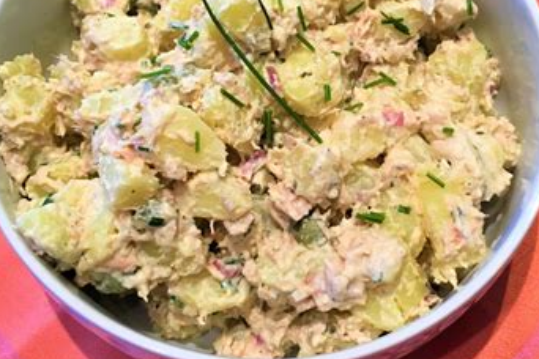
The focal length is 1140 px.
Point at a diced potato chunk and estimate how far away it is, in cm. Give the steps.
Location: (73, 225)
Edges: (16, 225), (114, 225)
Size in the image = 114 - 16 = 98 px
Real size ≈ 3.6 cm
Depth = focal length × real size / size in the image = 1140 × 3.6 / 98 = 41.9 cm
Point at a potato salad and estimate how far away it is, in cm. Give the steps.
Location: (257, 129)
Edges: (2, 68), (508, 186)
Size in the image = √((508 - 2)² + (186 - 68)²) = 520 px
Real size ≈ 20.1 cm
Depth = focal length × real size / size in the image = 1140 × 20.1 / 520 = 44.1 cm
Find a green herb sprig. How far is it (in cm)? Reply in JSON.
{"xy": [251, 63], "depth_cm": 44.3}
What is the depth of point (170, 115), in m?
0.417
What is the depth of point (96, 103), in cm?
44.0
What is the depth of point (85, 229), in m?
0.419
